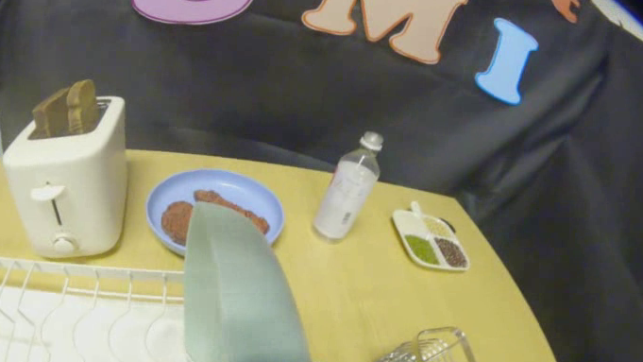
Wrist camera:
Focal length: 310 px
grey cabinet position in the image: Not found.
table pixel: (x=359, y=297)
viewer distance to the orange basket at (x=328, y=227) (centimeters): No orange basket in this image.
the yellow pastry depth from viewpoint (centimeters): No yellow pastry visible.
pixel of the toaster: (x=67, y=178)
